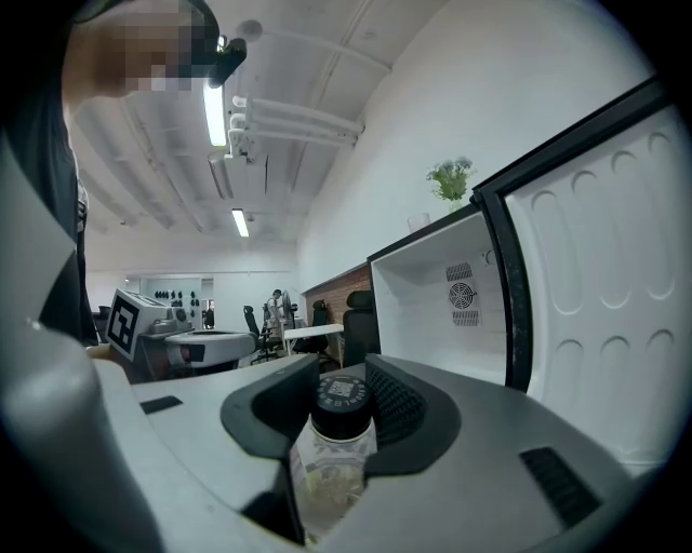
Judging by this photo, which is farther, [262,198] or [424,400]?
[262,198]

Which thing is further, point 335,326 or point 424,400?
point 335,326

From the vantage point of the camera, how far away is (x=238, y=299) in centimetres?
414.4

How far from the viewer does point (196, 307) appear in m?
3.822

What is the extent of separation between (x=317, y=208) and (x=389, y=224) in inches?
85.67

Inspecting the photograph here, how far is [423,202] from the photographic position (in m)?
0.909

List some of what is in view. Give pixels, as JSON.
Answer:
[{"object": "drink", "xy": [329, 476]}]

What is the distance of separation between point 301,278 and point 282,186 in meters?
2.566

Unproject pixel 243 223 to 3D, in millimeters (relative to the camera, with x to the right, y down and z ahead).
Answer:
(-2265, -1161, 3214)

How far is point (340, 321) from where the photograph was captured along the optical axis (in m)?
2.455

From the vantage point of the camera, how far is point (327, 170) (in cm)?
237.4

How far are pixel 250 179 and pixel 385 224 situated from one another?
6.582 ft

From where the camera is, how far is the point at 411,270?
0.608 m

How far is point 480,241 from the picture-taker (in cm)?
33.6

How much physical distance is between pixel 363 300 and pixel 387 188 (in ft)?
2.987

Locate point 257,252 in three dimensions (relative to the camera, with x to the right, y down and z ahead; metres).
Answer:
(-2.658, -0.694, 4.594)

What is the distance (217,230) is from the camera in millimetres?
4150

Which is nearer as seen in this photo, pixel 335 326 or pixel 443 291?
pixel 443 291
